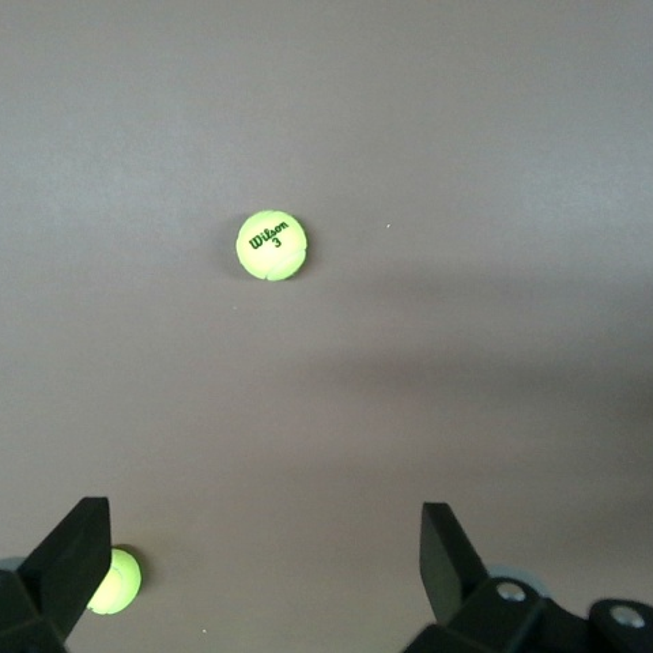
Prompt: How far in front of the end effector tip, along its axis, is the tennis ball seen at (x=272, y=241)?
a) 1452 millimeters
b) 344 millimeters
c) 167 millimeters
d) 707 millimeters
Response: b) 344 millimeters

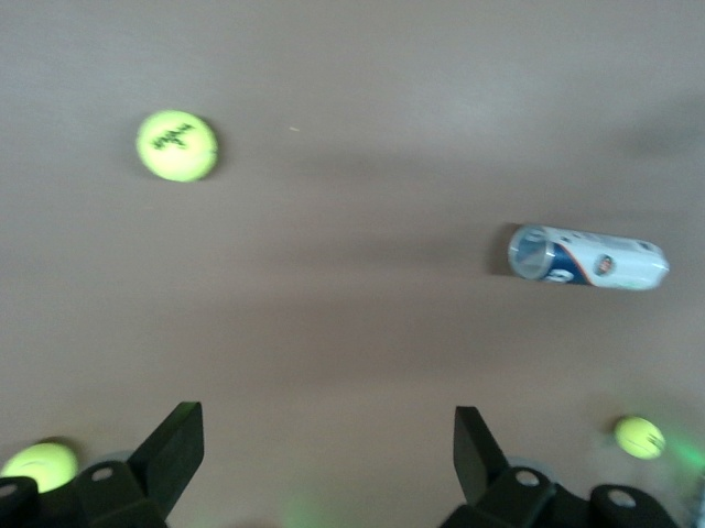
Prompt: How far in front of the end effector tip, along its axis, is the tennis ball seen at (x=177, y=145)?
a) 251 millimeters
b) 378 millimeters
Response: a) 251 millimeters

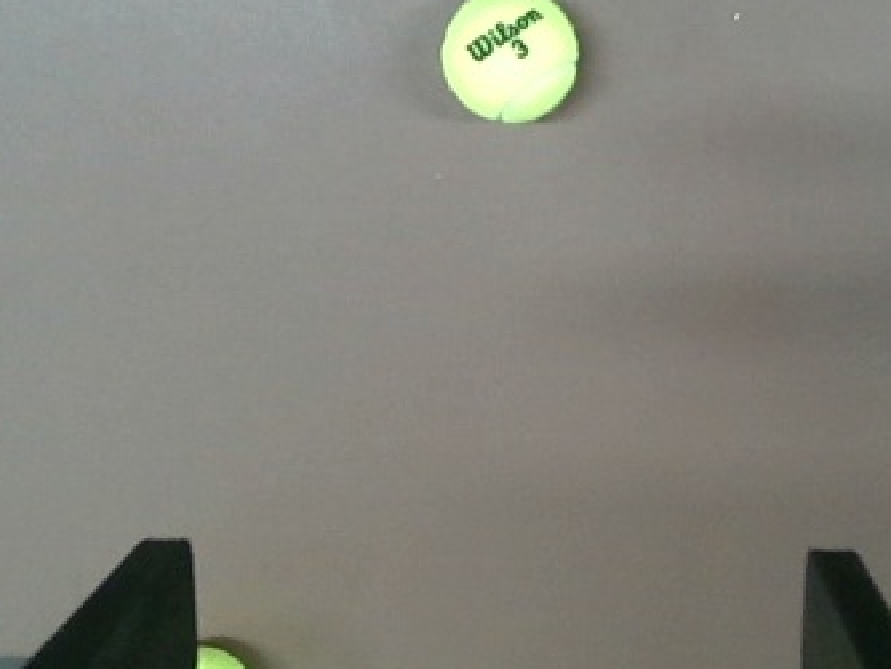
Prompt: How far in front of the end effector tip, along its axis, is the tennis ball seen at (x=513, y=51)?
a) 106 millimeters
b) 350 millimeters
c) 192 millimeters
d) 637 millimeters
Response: b) 350 millimeters

